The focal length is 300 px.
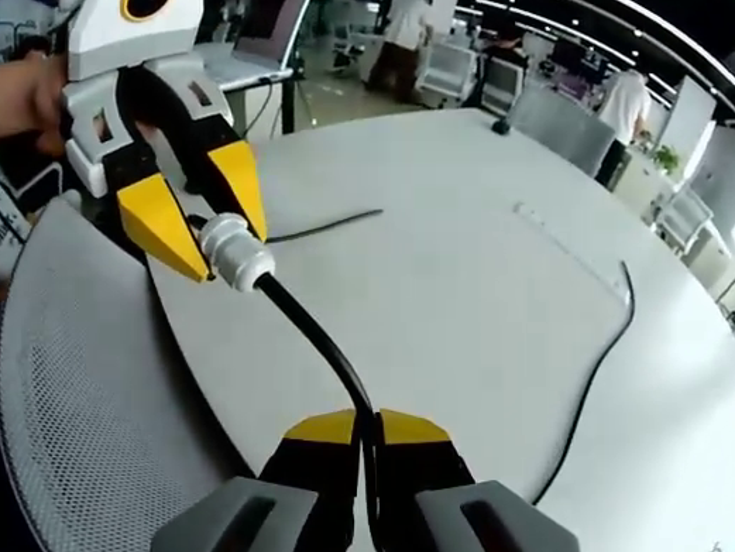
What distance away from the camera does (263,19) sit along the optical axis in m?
0.461

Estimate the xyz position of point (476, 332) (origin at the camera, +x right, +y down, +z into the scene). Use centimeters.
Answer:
(12.5, 6.5, 32.4)

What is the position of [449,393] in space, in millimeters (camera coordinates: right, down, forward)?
(81, 116, 272)

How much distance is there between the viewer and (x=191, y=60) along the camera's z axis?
0.118 meters

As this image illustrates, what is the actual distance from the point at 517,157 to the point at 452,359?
687 millimetres

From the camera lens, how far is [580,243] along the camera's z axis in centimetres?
49.3

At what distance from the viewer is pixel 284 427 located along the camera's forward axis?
22.9 centimetres

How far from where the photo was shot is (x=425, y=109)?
2.850 meters

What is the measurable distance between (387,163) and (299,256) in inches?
11.80

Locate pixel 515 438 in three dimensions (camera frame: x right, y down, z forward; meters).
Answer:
(0.150, 0.164, 0.243)

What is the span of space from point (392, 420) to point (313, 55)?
5.431 meters

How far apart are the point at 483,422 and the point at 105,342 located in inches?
14.33

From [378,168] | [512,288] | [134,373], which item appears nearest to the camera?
[134,373]

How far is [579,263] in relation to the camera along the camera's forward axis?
45.0cm

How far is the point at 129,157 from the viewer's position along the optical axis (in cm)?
8.5

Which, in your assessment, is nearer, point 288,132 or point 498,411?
point 498,411

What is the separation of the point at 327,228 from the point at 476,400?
28.3 cm

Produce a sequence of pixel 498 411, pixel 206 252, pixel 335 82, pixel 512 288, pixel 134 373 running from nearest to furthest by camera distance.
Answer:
pixel 206 252 → pixel 134 373 → pixel 498 411 → pixel 512 288 → pixel 335 82

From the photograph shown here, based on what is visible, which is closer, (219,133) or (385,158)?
(219,133)

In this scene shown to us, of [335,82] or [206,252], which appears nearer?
[206,252]

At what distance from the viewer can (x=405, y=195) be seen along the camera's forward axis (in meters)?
0.483

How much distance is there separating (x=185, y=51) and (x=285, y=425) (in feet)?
0.950

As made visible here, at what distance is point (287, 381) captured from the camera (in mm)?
257
